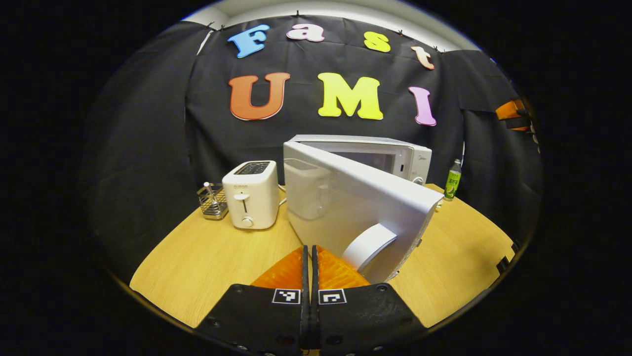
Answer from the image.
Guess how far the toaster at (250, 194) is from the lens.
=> 14.1 in.
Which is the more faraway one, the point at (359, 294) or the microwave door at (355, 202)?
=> The microwave door at (355, 202).
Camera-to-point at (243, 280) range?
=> 9.2 in.
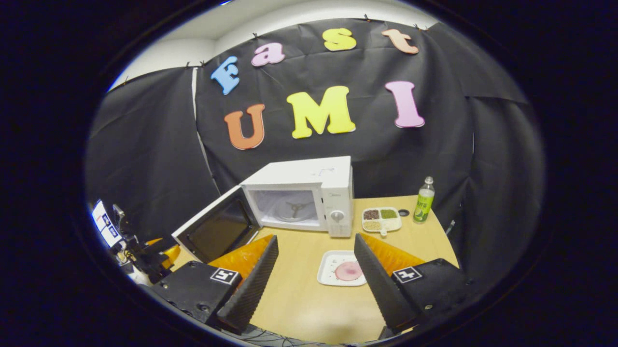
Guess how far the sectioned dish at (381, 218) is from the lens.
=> 21.7 in.
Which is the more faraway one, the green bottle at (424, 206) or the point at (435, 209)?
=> The point at (435, 209).
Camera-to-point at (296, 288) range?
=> 12.9 in.
